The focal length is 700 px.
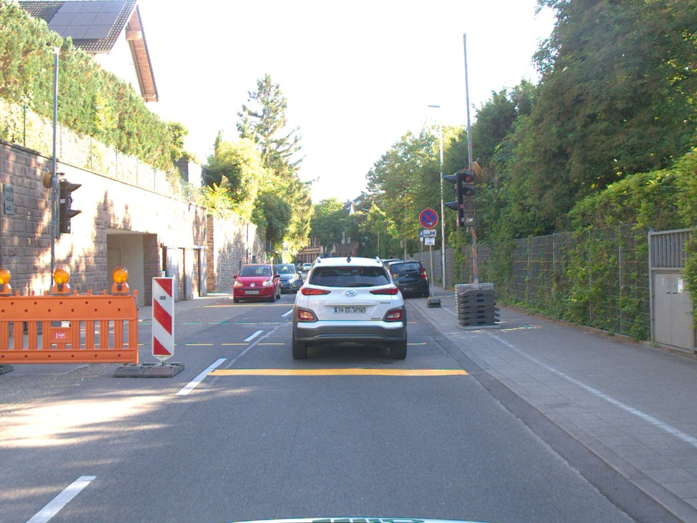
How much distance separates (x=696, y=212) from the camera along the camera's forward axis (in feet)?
31.6

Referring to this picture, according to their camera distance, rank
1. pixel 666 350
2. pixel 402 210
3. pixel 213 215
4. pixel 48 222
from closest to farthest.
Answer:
pixel 666 350
pixel 48 222
pixel 213 215
pixel 402 210

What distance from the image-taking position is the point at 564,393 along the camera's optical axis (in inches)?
309

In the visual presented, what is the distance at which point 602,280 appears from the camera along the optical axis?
1350cm

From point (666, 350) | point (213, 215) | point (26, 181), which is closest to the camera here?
point (666, 350)

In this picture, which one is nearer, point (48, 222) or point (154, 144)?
point (48, 222)

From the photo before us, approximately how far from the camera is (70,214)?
1555 cm

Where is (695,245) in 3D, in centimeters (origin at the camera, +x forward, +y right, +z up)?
(975, 475, 21)

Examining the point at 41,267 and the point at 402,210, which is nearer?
the point at 41,267

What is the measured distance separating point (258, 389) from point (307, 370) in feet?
4.98

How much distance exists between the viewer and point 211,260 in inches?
1365

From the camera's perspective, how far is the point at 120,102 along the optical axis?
24004 millimetres

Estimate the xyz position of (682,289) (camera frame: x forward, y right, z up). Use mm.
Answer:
(9939, 4662, -374)

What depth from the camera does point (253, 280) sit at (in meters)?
27.1

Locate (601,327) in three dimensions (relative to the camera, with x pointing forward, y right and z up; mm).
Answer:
(13668, 4869, -1218)

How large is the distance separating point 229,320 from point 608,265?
9884 millimetres

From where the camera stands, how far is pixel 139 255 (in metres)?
25.2

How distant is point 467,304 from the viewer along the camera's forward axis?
14933 mm

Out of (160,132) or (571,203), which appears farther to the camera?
(160,132)

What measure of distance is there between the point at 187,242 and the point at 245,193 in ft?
36.4

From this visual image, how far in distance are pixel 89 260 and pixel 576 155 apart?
42.0 ft

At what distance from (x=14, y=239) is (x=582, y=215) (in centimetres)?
1197

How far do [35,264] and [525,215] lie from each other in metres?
12.6
